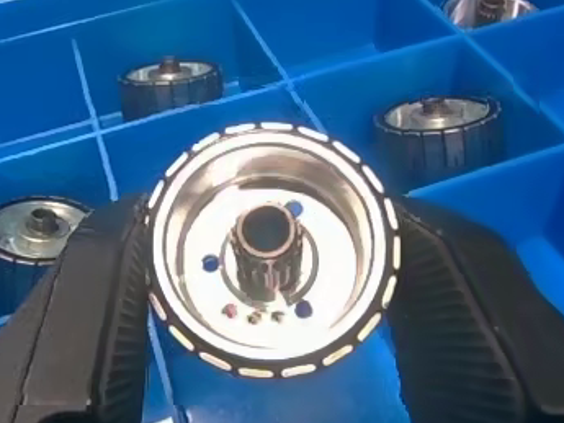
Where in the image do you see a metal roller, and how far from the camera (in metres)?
[268, 247], 0.089 metres

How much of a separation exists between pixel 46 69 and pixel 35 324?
0.454 feet

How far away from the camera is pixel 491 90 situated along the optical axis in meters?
0.187

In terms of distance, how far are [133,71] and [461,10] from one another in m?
0.109

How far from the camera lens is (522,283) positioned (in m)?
0.077

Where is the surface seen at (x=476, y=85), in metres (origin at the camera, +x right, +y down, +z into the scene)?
(0.055, -0.036, 0.191)

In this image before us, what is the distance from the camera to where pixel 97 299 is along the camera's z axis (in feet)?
0.230

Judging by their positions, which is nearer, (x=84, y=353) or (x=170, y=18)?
(x=84, y=353)

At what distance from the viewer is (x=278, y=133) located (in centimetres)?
9.6

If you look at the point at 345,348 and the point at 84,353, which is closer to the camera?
the point at 84,353

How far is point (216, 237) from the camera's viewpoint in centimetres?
9.3

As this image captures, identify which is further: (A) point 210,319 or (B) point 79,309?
(A) point 210,319

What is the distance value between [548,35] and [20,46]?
0.157 m

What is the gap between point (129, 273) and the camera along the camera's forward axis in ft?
0.254

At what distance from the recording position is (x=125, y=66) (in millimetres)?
195

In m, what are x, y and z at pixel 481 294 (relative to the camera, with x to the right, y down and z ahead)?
(0.021, 0.009, 0.075)

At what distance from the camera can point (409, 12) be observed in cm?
20.5

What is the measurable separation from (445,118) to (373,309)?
0.107 metres
